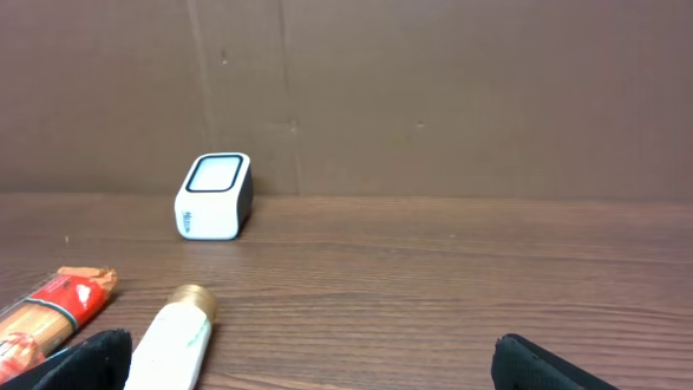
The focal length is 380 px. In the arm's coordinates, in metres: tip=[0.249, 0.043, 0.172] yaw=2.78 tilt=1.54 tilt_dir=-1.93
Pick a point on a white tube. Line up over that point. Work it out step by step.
White tube: at (167, 358)
Going straight down, the gripper lands: below the image
Gap right in the image ≈ -0.125 m
Gap up in the image ≈ 0.145 m
Image right, in the arm's axes = (cos(yaw), sin(yaw)) = (cos(2.78), sin(2.78)) = (-0.935, 0.354)
Image up, in the arm's axes = (-sin(yaw), cos(yaw)) = (-0.354, -0.935)
Move = gap right · image right + gap up · image up = -0.125 · (-0.935, 0.354) + 0.145 · (-0.354, -0.935) = (0.066, -0.180) m
Target = tip + move = (0.249, 0.043) + (0.066, -0.180) = (0.315, -0.137) m
Distance to move = √(0.066² + (-0.180)²) = 0.192 m
Lined up already (within 0.02 m)? 0.192 ≥ 0.02, so no
